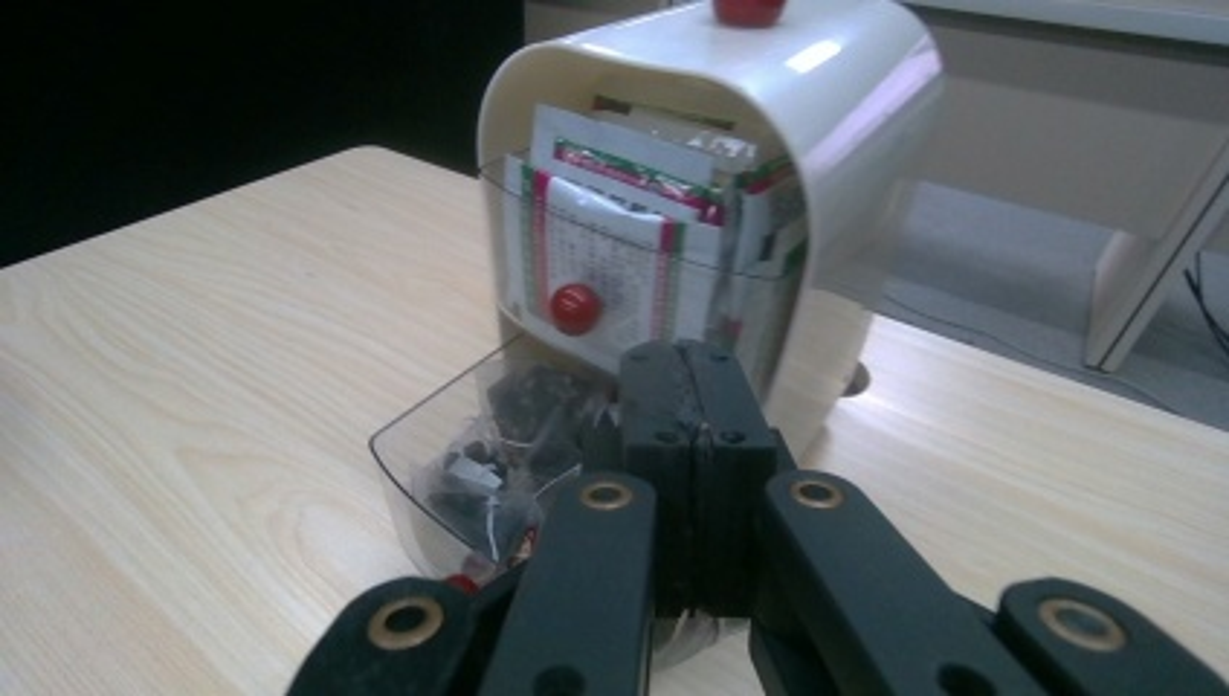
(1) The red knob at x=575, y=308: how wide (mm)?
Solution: 17 millimeters
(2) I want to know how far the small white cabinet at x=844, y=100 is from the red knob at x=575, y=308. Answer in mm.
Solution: 103 millimeters
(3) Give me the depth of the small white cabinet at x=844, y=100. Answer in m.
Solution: 0.188 meters
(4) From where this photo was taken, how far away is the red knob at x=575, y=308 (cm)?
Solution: 20.2 centimeters
